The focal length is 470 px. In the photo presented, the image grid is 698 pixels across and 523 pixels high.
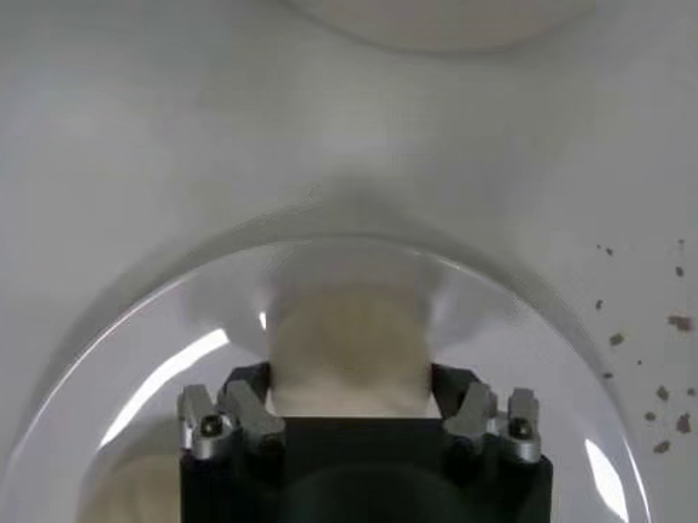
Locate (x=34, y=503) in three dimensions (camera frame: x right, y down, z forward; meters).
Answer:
(-0.148, 0.114, 0.211)

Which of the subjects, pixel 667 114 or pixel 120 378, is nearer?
pixel 120 378

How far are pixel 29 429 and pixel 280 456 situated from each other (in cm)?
14.4

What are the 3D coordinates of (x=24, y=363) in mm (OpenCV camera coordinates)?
(-168, 53, 231)

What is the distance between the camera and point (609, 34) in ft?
0.937

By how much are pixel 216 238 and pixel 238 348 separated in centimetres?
6.1

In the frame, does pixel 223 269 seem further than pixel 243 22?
No

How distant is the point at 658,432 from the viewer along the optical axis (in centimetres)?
27.0

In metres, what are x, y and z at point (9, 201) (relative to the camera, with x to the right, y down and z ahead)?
(-0.181, -0.032, 0.238)

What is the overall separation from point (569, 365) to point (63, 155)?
0.962 feet

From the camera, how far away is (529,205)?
0.271 metres

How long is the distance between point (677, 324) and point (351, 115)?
223 mm

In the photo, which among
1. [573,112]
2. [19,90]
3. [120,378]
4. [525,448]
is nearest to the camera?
[525,448]

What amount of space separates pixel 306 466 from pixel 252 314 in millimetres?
108

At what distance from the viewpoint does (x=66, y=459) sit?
215mm

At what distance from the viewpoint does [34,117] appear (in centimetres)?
24.3

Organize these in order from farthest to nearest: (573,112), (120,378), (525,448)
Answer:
(573,112), (120,378), (525,448)

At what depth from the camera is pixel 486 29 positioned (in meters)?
0.270

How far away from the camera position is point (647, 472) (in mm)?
268

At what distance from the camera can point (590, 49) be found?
0.930 feet

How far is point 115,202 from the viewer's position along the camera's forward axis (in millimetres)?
244

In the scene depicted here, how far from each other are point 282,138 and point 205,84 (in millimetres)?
53

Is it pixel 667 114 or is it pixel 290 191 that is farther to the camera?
pixel 667 114
